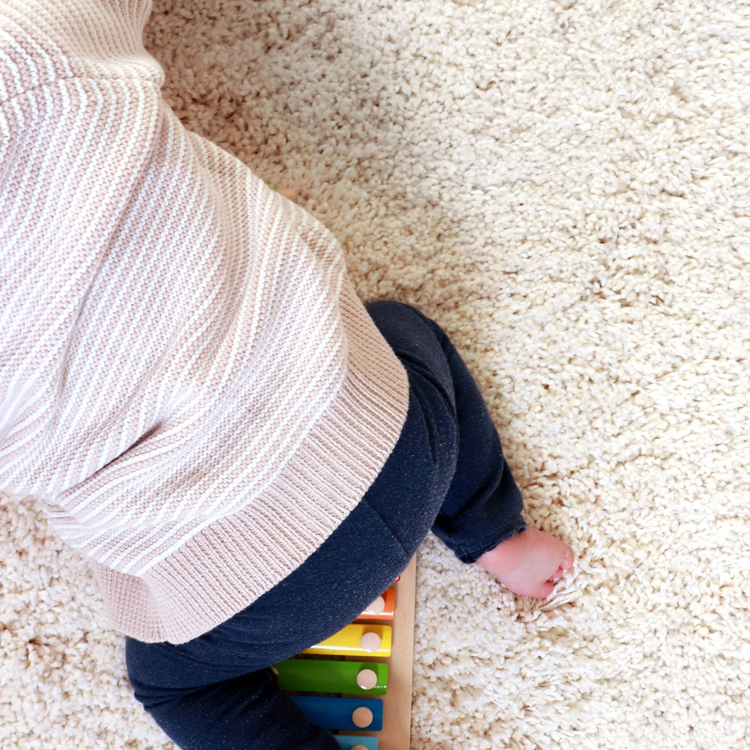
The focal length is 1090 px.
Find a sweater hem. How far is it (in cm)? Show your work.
Position in the image: (277, 511)
Edge pixels: (145, 640), (403, 370)
Apparent size = √((403 − 145)² + (640 − 370)²) = 373 px
Real size ≈ 26.0 cm
Distance = focal length × real size ÷ apparent size = 1090 × 26.0 ÷ 373 = 76.0 cm
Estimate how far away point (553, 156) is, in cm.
95.5
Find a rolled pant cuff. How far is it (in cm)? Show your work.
Position in the image: (491, 542)
Edge pixels: (460, 560), (525, 523)
Apparent size = √((525 − 460)² + (560 − 523)²) = 75 px
Real size ≈ 6.1 cm
Distance = focal length × real size ÷ apparent size = 1090 × 6.1 ÷ 75 = 88.7 cm
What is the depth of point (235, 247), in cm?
72.4
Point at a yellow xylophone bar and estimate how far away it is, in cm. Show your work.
Position in the image: (356, 641)
Edge pixels: (301, 652), (391, 637)
Apparent size = √((391 − 301)² + (652 − 637)²) = 91 px
Real size ≈ 7.7 cm
Distance = focal length × real size ÷ apparent size = 1090 × 7.7 ÷ 91 = 92.2 cm
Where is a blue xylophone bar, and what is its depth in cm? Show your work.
Position in the image: (341, 712)
Edge pixels: (289, 697), (382, 717)
Apparent size = √((382 − 289)² + (717 − 697)²) = 95 px
Real size ≈ 8.0 cm
Distance = focal length × real size ÷ apparent size = 1090 × 8.0 ÷ 95 = 91.8 cm
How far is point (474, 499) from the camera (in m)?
0.886
